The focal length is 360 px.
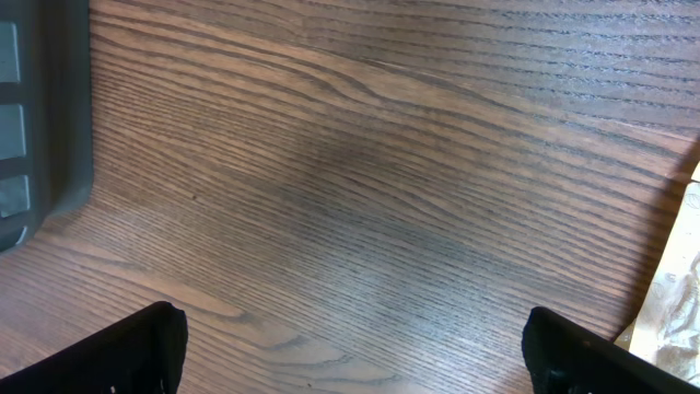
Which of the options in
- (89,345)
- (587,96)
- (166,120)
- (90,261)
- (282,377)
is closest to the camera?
(89,345)

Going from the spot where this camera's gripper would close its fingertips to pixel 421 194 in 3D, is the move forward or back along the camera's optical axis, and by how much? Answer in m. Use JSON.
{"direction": "forward", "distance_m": 0.078}

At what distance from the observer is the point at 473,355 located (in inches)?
7.46

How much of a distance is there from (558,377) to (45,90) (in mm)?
255

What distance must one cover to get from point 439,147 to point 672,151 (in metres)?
0.091

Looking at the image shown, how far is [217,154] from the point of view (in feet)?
0.660

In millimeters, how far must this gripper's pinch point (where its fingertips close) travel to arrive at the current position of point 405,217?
92

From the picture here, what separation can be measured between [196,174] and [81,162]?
80 millimetres

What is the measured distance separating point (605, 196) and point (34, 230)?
0.296 meters

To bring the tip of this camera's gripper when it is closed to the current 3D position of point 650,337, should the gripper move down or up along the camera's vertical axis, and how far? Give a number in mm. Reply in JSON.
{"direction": "down", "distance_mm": 30}

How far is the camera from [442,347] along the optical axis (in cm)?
19.3

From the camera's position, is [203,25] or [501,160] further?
[203,25]

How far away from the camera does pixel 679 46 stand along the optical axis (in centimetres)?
13.0

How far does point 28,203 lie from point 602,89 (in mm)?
285

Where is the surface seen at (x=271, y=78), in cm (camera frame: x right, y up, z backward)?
(-4.0, 6.0, -17.9)

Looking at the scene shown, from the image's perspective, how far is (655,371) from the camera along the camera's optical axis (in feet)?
0.202

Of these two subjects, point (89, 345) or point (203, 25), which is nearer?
point (89, 345)

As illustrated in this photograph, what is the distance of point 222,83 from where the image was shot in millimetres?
188

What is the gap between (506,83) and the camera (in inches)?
5.91

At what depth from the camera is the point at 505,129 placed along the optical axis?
155 mm

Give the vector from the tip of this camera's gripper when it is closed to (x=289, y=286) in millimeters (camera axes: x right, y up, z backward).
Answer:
(-36, -19, -117)

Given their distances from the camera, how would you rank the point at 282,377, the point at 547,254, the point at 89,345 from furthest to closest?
the point at 282,377
the point at 547,254
the point at 89,345

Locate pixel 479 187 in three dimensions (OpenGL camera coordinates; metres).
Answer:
(0.060, 0.005, -0.165)

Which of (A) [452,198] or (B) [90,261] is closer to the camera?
(A) [452,198]

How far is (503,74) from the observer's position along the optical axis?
150mm

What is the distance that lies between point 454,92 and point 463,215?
0.057 m

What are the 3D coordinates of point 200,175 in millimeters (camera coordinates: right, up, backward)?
(-88, 13, -208)
